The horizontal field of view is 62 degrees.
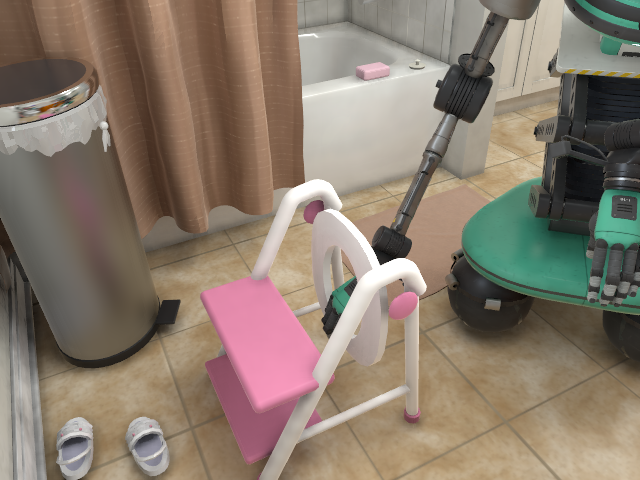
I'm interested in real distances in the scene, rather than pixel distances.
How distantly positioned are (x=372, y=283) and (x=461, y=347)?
1.889 feet

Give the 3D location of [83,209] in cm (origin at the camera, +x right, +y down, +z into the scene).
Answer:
(-48.5, -6.3, 109.3)

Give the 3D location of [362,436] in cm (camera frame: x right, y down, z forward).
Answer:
(9.0, 41.8, 113.6)

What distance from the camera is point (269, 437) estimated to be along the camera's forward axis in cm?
104.3

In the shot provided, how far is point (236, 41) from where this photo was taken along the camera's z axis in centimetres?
129.9

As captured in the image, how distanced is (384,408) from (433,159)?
55.8 cm

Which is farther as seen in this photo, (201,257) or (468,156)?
(468,156)

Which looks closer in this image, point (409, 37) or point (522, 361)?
point (522, 361)

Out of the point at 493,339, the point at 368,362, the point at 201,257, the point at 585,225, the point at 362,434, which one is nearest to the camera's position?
the point at 368,362

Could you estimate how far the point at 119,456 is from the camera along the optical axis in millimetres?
1116

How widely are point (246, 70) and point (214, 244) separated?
603 mm

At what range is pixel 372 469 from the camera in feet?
3.52

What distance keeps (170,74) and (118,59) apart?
159mm

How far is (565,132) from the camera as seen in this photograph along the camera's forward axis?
98.8 cm

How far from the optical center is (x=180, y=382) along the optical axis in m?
1.27

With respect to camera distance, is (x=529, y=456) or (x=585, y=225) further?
(x=585, y=225)

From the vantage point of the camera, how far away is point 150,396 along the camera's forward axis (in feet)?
4.07

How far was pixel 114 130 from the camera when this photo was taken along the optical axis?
1.34 m

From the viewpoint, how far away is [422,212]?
72.08 inches

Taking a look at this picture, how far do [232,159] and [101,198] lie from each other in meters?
0.47

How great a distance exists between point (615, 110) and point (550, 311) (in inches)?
22.27

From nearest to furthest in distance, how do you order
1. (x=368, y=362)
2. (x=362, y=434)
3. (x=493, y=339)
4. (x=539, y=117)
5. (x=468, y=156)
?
(x=368, y=362) < (x=362, y=434) < (x=493, y=339) < (x=468, y=156) < (x=539, y=117)

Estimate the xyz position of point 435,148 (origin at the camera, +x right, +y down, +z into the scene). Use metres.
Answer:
(0.231, -0.183, 1.069)
